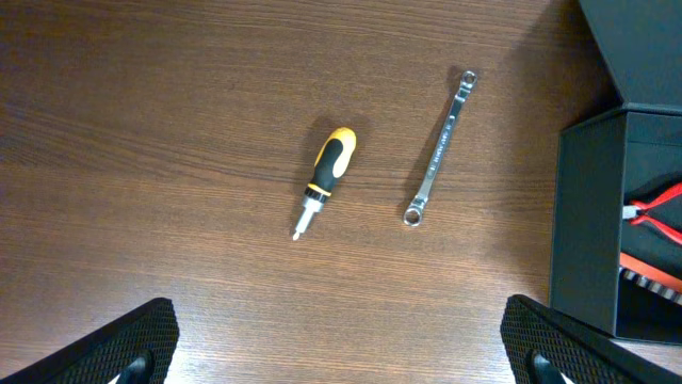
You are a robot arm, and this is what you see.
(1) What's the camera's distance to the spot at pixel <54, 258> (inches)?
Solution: Roughly 14.0 inches from the viewpoint.
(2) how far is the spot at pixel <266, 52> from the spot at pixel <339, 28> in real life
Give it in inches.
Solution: I get 3.2 inches.
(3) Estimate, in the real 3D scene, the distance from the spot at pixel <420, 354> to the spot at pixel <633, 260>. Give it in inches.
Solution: Roughly 8.7 inches.
